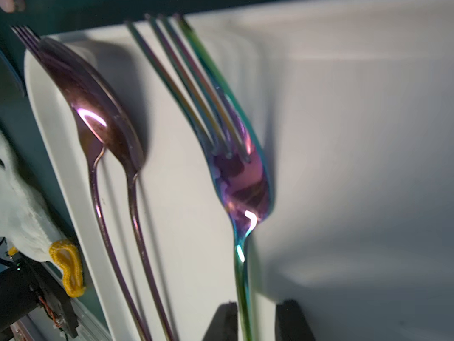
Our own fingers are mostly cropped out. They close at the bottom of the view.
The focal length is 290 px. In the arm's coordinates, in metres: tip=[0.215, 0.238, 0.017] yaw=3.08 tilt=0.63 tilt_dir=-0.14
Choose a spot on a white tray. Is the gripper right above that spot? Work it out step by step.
White tray: pixel (428, 100)
Where the gripper would land: (280, 307)
Error right in the image ≈ 0.030 m
Error up in the image ≈ 0.073 m
Image right, in the arm's axes = (cos(yaw), sin(yaw)) = (cos(3.08), sin(3.08)) = (-0.998, 0.062)
Image up, in the arm's axes = (-sin(yaw), cos(yaw)) = (-0.062, -0.998)
Move = error right * image right + error up * image up = 0.030 * (-0.998, 0.062) + 0.073 * (-0.062, -0.998) = (-0.034, -0.071) m
Goal = tip + move = (0.215, 0.238) + (-0.034, -0.071) = (0.181, 0.167) m
Distance to move = sqrt((-0.034)^2 + (-0.071)^2) = 0.079 m
Lined up (within 0.02 m)? 0.079 >= 0.02, so no
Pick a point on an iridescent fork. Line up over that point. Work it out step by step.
Iridescent fork: pixel (221, 127)
Where the gripper would land: (280, 307)
Error right in the image ≈ -0.017 m
Error up in the image ≈ 0.061 m
Image right, in the arm's axes = (cos(yaw), sin(yaw)) = (cos(3.08), sin(3.08)) = (-0.998, 0.062)
Image up, in the arm's axes = (-sin(yaw), cos(yaw)) = (-0.062, -0.998)
Move = error right * image right + error up * image up = -0.017 * (-0.998, 0.062) + 0.061 * (-0.062, -0.998) = (0.013, -0.062) m
Goal = tip + move = (0.215, 0.238) + (0.013, -0.062) = (0.228, 0.176) m
Distance to move = sqrt(0.013^2 + (-0.062)^2) = 0.063 m
Lined up before the move (within 0.02 m)? 0.063 >= 0.02, so no
